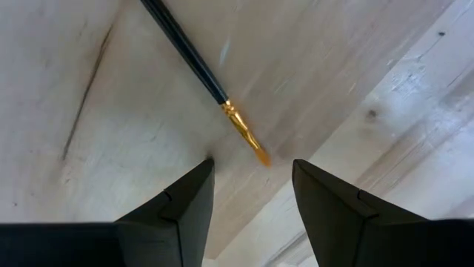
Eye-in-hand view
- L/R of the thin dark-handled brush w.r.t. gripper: Left
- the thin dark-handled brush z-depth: 0.08 meters
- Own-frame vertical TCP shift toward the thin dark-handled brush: Up
